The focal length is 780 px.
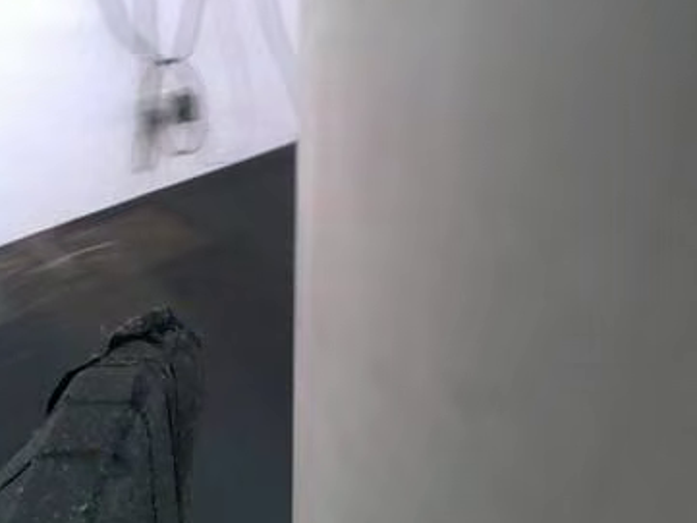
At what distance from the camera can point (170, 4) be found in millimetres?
734

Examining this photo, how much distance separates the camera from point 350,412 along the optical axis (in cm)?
6.0

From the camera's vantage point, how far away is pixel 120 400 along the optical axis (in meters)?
0.077

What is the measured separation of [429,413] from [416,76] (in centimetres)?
2.3

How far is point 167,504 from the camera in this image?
8.3 centimetres

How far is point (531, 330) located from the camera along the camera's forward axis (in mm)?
49

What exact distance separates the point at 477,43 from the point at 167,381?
0.185ft

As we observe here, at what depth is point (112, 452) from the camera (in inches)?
2.73

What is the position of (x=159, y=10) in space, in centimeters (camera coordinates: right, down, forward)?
(-18.0, -23.8, 72.9)

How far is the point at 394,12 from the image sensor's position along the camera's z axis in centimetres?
4.6

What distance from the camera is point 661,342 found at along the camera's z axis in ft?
0.157

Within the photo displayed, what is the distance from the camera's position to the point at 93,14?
683 millimetres

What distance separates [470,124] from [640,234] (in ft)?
0.038

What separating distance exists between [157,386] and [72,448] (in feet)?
0.045

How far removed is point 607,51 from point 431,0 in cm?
1.0

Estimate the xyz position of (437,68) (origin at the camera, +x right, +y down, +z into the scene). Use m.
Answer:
(0.005, -0.011, 0.045)

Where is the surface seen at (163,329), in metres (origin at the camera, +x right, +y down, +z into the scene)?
(-0.024, 0.009, 0.097)
